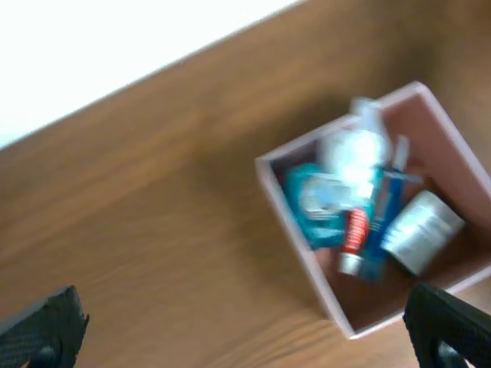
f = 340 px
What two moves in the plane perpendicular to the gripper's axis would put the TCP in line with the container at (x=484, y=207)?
right 243 millimetres, down 104 millimetres

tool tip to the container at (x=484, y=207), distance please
~351 millimetres

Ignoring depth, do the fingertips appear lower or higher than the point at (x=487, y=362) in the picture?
higher

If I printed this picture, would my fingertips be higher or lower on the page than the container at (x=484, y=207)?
lower

